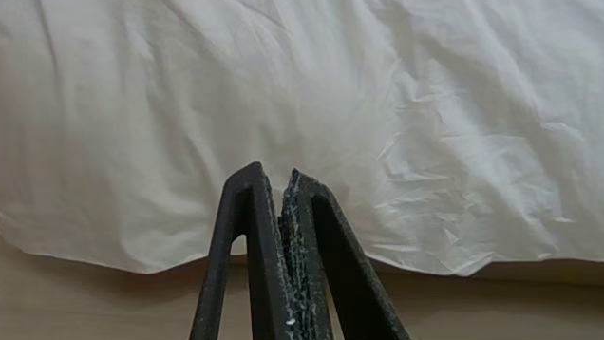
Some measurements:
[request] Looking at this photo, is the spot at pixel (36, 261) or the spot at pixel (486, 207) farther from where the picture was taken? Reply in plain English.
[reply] Looks like the spot at pixel (36, 261).
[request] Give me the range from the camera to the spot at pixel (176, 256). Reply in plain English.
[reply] It's 842 mm away.
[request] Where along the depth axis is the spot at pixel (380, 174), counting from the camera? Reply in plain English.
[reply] That's 759 mm.
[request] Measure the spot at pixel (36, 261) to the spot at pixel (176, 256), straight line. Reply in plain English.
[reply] That's roughly 343 mm.
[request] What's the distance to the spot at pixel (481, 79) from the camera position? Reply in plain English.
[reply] I'd say 724 mm.
